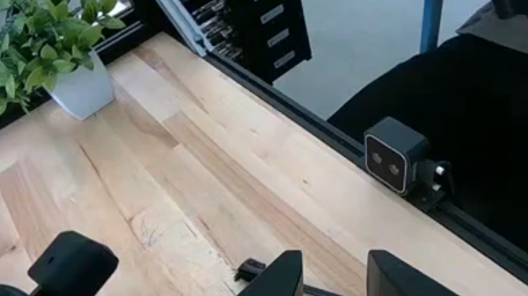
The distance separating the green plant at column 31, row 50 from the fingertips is 44.5 cm.
